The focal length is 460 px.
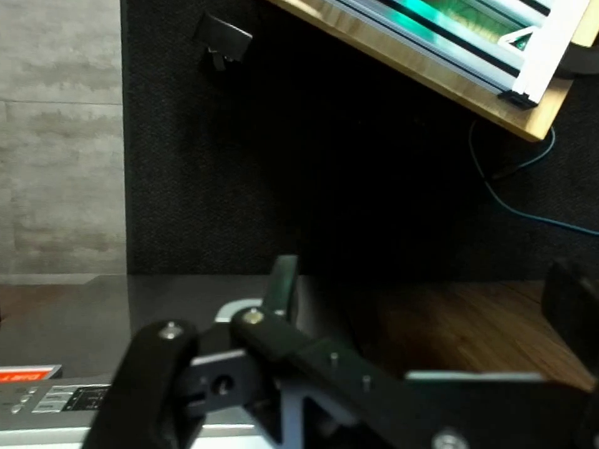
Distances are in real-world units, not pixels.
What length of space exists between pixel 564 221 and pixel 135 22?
130.8 centimetres

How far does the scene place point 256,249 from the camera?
1.25m

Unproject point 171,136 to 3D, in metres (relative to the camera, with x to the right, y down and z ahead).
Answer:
(-0.329, -0.229, 1.218)

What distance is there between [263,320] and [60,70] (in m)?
1.28

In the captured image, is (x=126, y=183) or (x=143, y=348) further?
(x=126, y=183)

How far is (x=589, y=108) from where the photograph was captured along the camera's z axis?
1.27m

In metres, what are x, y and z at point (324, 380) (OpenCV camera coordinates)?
(0.005, 0.029, 0.085)

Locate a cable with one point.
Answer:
(592, 232)

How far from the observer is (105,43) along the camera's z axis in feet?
3.88

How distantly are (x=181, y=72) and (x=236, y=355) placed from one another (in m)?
1.21

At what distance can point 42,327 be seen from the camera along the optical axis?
79.6 centimetres

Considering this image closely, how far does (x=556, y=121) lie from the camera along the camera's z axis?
1.27 meters

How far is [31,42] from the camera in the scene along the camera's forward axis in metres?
1.18

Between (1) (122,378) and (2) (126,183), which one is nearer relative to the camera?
(1) (122,378)

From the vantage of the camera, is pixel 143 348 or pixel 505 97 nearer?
pixel 143 348

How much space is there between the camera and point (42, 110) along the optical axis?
1190 mm

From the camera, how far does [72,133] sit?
119.9 cm

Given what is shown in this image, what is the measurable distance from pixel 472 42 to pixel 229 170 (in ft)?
2.66
